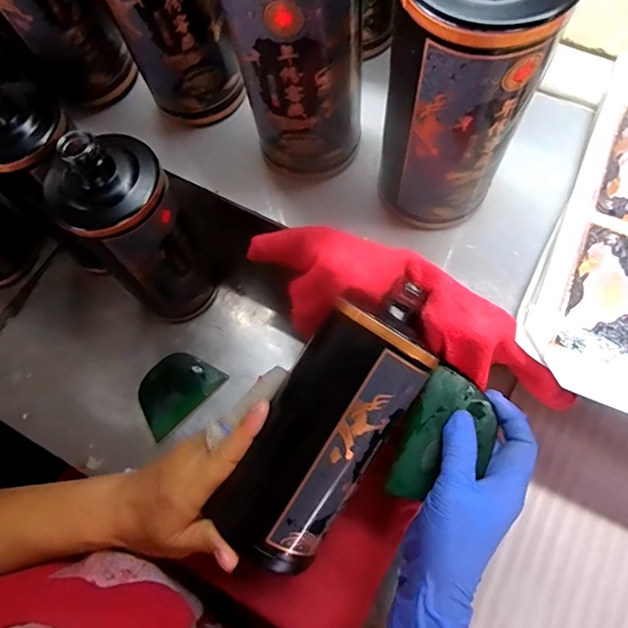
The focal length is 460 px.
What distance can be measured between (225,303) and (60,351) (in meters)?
0.17

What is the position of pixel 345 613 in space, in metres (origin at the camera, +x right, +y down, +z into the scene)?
(0.022, 0.213, 0.327)

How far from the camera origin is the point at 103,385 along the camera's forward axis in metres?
0.44

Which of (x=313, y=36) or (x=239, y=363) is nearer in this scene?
(x=313, y=36)

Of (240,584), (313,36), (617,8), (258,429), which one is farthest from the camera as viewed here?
(617,8)

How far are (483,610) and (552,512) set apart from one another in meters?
0.10

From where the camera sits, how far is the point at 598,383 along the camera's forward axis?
0.957 feet

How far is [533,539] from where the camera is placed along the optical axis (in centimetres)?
38.3

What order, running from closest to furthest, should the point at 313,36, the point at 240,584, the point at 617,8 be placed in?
1. the point at 313,36
2. the point at 240,584
3. the point at 617,8

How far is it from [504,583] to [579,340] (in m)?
0.21

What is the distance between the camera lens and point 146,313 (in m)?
0.46

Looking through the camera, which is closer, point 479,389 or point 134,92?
point 479,389

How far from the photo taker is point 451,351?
1.010 feet

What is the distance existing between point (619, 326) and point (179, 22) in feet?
1.16

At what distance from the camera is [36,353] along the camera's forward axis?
0.46 m

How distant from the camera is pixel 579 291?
310mm

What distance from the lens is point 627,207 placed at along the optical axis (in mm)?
327

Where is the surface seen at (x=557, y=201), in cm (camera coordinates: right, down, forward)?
(18.8, -8.7, 35.5)

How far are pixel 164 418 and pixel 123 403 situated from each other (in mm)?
46

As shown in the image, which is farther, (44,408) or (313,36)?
(44,408)

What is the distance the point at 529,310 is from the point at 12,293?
492 millimetres

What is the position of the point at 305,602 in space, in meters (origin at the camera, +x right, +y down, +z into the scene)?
(-0.006, 0.205, 0.327)

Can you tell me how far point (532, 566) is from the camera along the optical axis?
0.38 meters
